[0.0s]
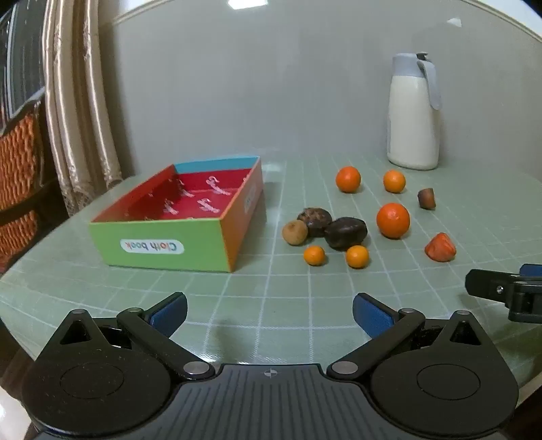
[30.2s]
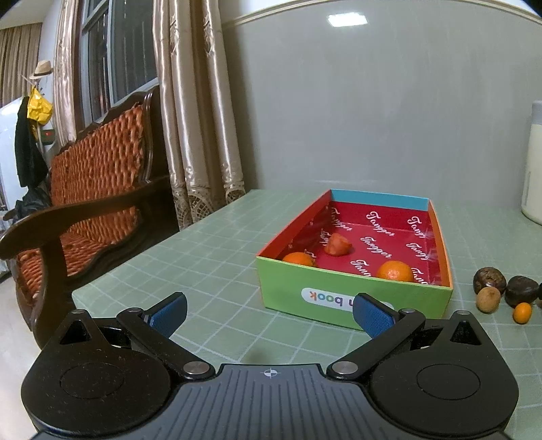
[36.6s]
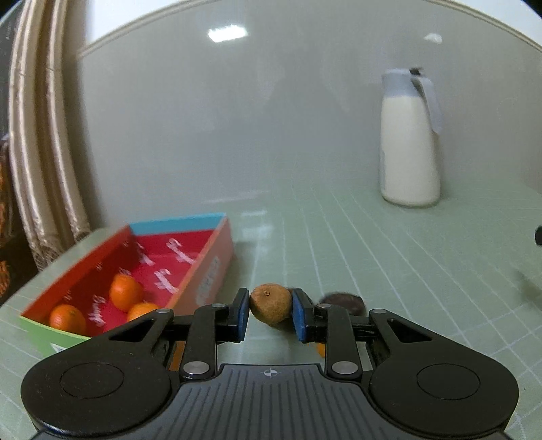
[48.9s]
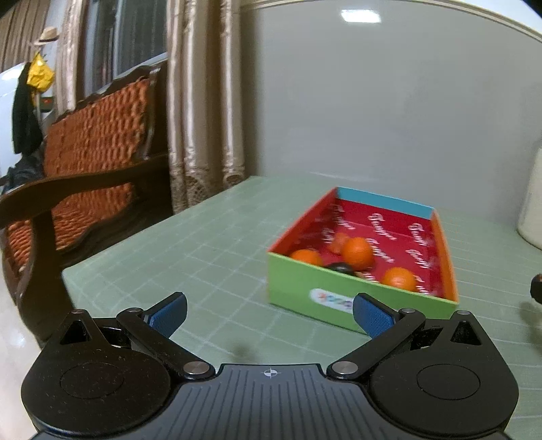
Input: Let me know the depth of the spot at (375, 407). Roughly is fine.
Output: 4cm.
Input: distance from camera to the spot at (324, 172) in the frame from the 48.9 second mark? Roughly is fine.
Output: 64cm.
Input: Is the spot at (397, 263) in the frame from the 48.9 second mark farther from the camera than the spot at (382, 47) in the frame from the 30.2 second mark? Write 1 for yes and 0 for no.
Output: 0
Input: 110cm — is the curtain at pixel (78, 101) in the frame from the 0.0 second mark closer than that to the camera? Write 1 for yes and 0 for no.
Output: 1
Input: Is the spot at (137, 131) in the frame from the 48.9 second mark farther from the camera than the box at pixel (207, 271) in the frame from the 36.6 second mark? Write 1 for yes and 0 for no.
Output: 1
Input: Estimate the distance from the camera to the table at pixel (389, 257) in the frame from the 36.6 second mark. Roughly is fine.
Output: 28cm.
